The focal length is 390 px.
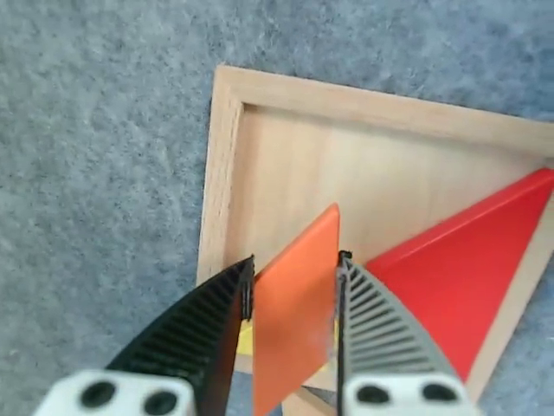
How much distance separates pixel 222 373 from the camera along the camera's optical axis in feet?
0.310

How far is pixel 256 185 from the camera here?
142 millimetres

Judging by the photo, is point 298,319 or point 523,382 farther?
point 523,382

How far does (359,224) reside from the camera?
0.143 m

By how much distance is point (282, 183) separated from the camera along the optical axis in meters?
0.141

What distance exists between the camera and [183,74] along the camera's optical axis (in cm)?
13.3

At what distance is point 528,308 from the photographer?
15.0cm

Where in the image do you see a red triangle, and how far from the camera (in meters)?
(467, 277), 0.137 meters

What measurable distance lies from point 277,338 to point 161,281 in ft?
0.201

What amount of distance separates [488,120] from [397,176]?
3.2 cm

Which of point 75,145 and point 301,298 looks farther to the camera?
point 75,145

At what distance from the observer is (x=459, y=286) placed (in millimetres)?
139

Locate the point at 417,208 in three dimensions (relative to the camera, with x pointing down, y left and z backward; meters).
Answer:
(0.000, -0.050, -0.138)

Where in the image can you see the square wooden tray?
(227,156)

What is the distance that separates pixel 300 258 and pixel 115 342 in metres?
0.112

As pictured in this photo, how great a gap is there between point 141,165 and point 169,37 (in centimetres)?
4.7

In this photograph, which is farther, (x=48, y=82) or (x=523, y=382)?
(x=523, y=382)

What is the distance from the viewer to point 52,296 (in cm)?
17.5

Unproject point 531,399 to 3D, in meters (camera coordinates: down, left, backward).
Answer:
(0.081, -0.109, -0.166)
